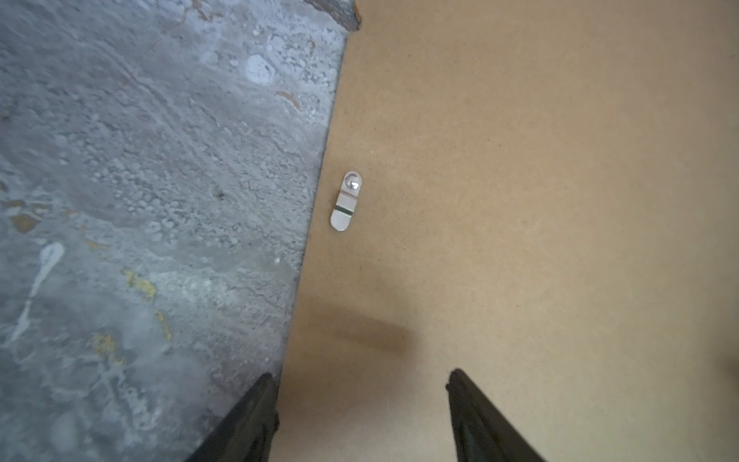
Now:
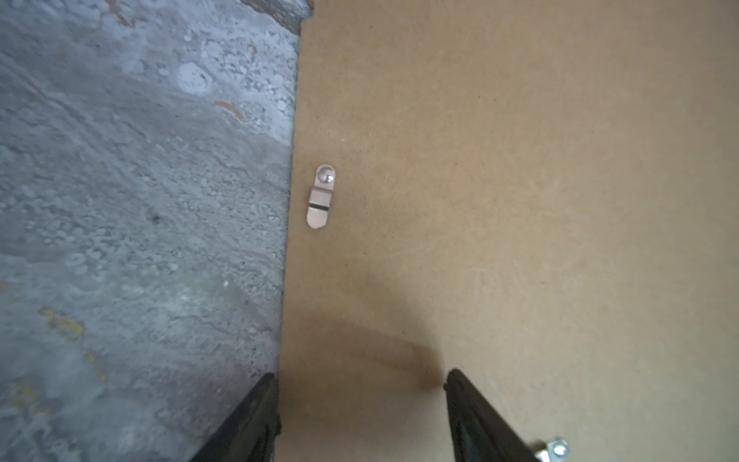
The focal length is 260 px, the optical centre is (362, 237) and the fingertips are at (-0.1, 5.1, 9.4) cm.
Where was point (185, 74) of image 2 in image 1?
[252, 65]
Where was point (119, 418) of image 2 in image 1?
[181, 375]
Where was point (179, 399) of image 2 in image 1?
[232, 363]
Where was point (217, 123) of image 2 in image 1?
[277, 111]
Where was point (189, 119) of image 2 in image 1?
[254, 107]
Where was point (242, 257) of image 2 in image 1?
[293, 237]
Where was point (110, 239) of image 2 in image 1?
[182, 211]
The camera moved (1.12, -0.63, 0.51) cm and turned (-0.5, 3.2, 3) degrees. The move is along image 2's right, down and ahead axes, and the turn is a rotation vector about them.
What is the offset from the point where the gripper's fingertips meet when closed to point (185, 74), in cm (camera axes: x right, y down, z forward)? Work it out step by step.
In image 1: (252, 65)
Lens distortion: small
Without the rotation = (252, 65) rotated by (0.5, -3.2, -3) degrees = (224, 64)
Parallax in x = 224 - 185 = 39 px
Pixels from centre = 224 - 362 = -138 px
Depth = (focal length · move right - pixels from centre · move ahead) / parallax = (260 · 1.12 - (-138) · 0.51) / 39 = (291.2 - (-70.38)) / 39 = 361.58 / 39 = 9.3 cm
Right of the camera ≈ -6.3 cm
Down from the camera ≈ -5.5 cm
Offset = (right, down, depth) - fingertips = (-6.3, -5.5, 9.3) - (-0.1, 5.1, 9.4) = (-6.2, -10.6, -0.1) cm
If I closed now, would that point be between the fingertips? no
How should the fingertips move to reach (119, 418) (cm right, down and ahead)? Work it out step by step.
In image 1: (181, 375)
Lens distortion: small
Without the rotation = (181, 375) rotated by (0.5, -3.2, -3) degrees = (167, 388)
Parallax in x = 167 - 119 = 48 px
Pixels from centre = 167 - 362 = -195 px
Depth = (focal length · move right - pixels from centre · move ahead) / parallax = (260 · 1.12 - (-195) · 0.51) / 48 = (291.2 - (-99.45)) / 48 = 390.65 / 48 = 8.1 cm
Right of the camera ≈ -7.6 cm
Down from the camera ≈ 5.3 cm
Offset = (right, down, depth) - fingertips = (-7.6, 5.3, 8.1) - (-0.1, 5.1, 9.4) = (-7.5, 0.2, -1.3) cm
If I closed now, would that point be between the fingertips? no
